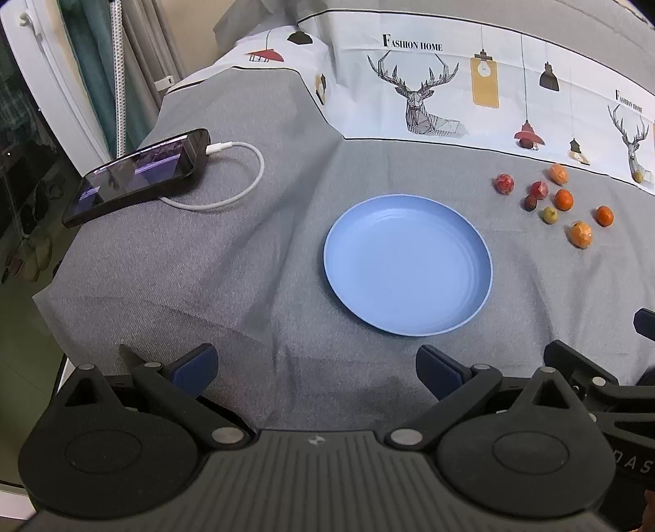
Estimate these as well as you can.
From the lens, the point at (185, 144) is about 23.9 cm away.
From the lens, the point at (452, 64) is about 48.0 cm away.
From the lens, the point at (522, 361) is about 27.2 cm away.
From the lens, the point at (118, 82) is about 44.2 cm away.
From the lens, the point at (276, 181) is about 28.7 cm away.
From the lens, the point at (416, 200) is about 38.7 cm away.
